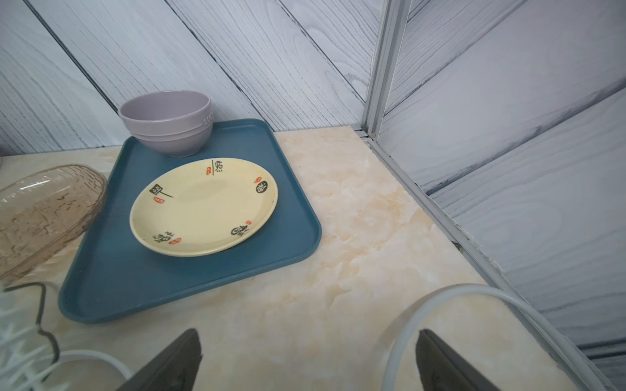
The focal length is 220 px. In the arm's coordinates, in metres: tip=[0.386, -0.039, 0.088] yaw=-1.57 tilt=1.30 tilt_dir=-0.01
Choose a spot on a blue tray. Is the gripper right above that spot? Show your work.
Blue tray: pixel (112, 271)
Spot straight below the gripper: (307, 377)
Offset right in the picture ~ -0.175 m
Offset up in the picture ~ 0.068 m
Picture right, in the arm's axes = (cos(yaw), sin(yaw)) = (cos(-1.57), sin(-1.57)) = (0.001, -1.000)
Picture up, in the arm's axes = (-sin(yaw), cos(yaw)) = (1.000, 0.001)
Move = offset right * picture right + offset up * picture up = -0.175 * (0.001, -1.000) + 0.068 * (1.000, 0.001) = (0.068, 0.175) m
Target = tip + move = (0.386, -0.039) + (0.068, 0.175) = (0.454, 0.136) m
Length of the move = sqrt(0.068**2 + 0.175**2) = 0.188 m
Lined up (within 0.02 m)? 0.188 >= 0.02, so no
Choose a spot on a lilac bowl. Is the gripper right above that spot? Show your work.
Lilac bowl: pixel (167, 122)
Spot straight below the gripper: (307, 377)
Offset right in the picture ~ -0.177 m
Offset up in the picture ~ 0.223 m
Picture right, in the arm's axes = (cos(yaw), sin(yaw)) = (cos(-1.57), sin(-1.57)) = (0.001, -1.000)
Picture up, in the arm's axes = (-sin(yaw), cos(yaw)) = (1.000, 0.001)
Move = offset right * picture right + offset up * picture up = -0.177 * (0.001, -1.000) + 0.223 * (1.000, 0.001) = (0.223, 0.177) m
Target = tip + move = (0.386, -0.039) + (0.223, 0.177) = (0.609, 0.138) m
Length of the move = sqrt(0.223**2 + 0.177**2) = 0.285 m
Lined up (within 0.02 m)? 0.285 >= 0.02, so no
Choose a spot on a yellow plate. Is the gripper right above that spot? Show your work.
Yellow plate: pixel (202, 206)
Spot straight below the gripper: (307, 377)
Offset right in the picture ~ -0.119 m
Offset up in the picture ~ 0.140 m
Picture right, in the arm's axes = (cos(yaw), sin(yaw)) = (cos(-1.57), sin(-1.57)) = (0.001, -1.000)
Picture up, in the arm's axes = (-sin(yaw), cos(yaw)) = (1.000, 0.001)
Move = offset right * picture right + offset up * picture up = -0.119 * (0.001, -1.000) + 0.140 * (1.000, 0.001) = (0.140, 0.119) m
Target = tip + move = (0.386, -0.039) + (0.140, 0.119) = (0.526, 0.080) m
Length of the move = sqrt(0.140**2 + 0.119**2) = 0.184 m
Lined up (within 0.02 m)? 0.184 >= 0.02, so no
